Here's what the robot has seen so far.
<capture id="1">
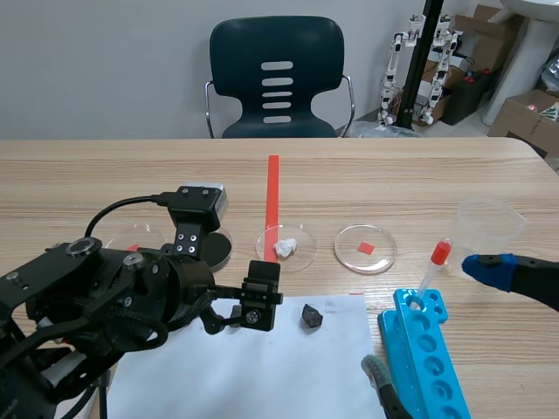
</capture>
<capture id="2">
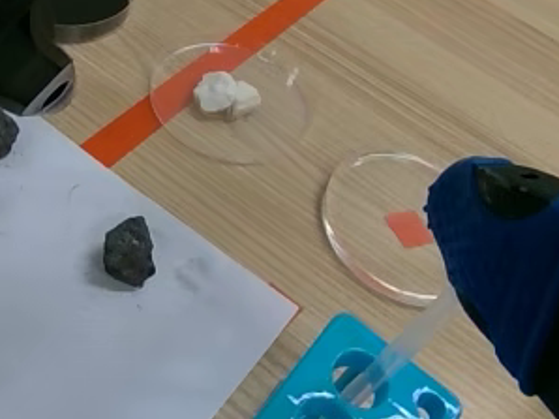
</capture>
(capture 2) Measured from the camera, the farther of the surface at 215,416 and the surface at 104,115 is the surface at 104,115.
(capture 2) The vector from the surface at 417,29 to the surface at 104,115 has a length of 22.8cm.
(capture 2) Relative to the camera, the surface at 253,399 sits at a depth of 30.7cm.
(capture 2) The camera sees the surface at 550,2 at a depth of 55.3cm.
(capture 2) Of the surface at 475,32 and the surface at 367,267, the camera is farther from the surface at 475,32.
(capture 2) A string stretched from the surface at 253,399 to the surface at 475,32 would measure 31.6cm.
